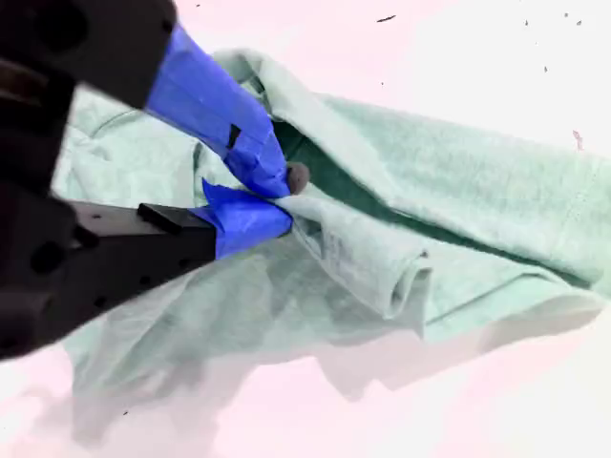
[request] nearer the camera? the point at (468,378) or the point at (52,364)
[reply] point at (468,378)
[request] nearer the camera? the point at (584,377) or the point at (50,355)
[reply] point at (584,377)
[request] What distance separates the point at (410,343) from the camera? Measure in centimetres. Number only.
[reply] 16.6
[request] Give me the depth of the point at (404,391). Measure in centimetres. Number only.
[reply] 16.1
